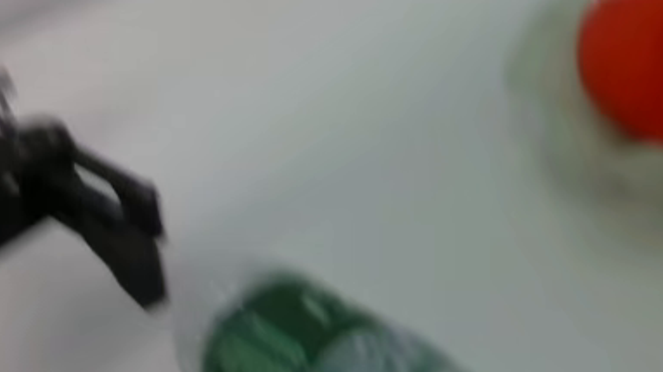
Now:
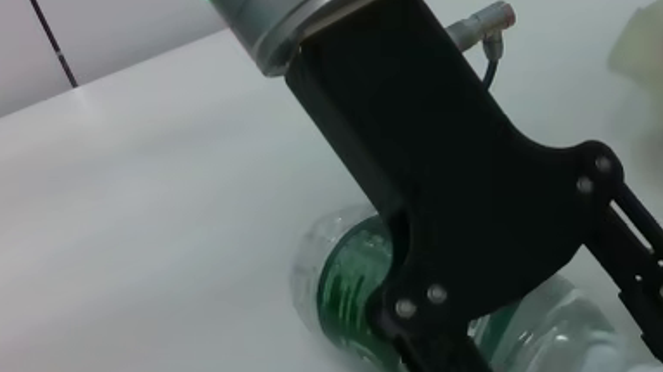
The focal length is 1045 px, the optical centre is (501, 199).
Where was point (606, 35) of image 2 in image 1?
[514, 5]
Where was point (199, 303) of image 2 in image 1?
[101, 343]
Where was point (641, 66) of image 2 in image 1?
[539, 81]
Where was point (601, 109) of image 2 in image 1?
[507, 102]
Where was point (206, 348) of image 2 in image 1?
out of view
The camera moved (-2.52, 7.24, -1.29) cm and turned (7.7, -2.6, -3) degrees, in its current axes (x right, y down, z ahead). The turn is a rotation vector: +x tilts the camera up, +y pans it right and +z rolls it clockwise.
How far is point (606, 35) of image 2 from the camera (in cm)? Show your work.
Match in image 1: (514, 5)
Lens distortion: small
Without the rotation = (514, 5) rotated by (-7.7, 2.6, 3) degrees = (567, 149)
Parallax in y = 149 - 35 = 114 px
Pixels from centre = 149 - 199 = -50 px
Depth = (focal length * move down - pixels from centre * move ahead) / parallax = (1045 * 7.24 - (-50) * (-1.29)) / 114 = (7565.8 - 64.5) / 114 = 7501.3 / 114 = 65.8 cm
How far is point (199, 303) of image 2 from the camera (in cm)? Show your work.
Match in image 1: (101, 343)
Lens distortion: small
Without the rotation = (101, 343) rotated by (-7.7, 2.6, 3) degrees = (134, 466)
Parallax in y = 466 - 303 = 163 px
Pixels from centre = 466 - 199 = 267 px
Depth = (focal length * move down - pixels from centre * move ahead) / parallax = (1045 * 7.24 - 267 * (-1.29)) / 163 = (7565.8 - (-344.43)) / 163 = 7910.23 / 163 = 48.5 cm
